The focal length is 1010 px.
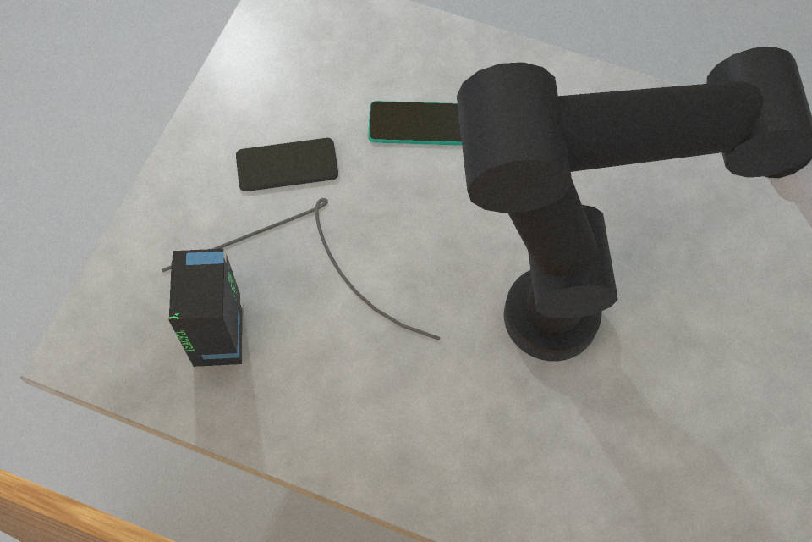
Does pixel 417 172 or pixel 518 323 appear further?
pixel 417 172

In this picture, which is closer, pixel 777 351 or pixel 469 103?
pixel 469 103

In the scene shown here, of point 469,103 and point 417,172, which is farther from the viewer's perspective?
point 417,172

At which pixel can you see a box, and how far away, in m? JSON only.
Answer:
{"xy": [205, 306], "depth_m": 1.218}

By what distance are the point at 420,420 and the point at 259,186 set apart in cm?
41.9

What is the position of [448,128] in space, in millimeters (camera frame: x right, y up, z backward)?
(64, 214, -1513)

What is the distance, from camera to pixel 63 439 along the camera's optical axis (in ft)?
6.63

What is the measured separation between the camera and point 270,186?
1.47m

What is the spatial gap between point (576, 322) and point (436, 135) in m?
0.37

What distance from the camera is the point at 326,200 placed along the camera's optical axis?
1463 millimetres

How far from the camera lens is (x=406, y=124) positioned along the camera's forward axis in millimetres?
1515

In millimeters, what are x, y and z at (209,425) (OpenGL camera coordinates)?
(-258, -202, -1324)

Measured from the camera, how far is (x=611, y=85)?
1.56 m

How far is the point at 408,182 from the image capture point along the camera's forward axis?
4.864 feet

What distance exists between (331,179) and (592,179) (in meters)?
0.38

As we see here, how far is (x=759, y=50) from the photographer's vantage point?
110.4cm

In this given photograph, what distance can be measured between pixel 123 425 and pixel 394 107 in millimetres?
934

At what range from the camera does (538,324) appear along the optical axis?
1339mm
